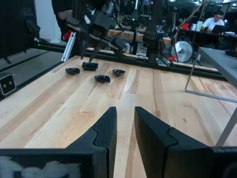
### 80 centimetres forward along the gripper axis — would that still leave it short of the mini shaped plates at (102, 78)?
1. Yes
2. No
2

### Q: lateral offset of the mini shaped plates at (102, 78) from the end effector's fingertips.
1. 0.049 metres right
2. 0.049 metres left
2

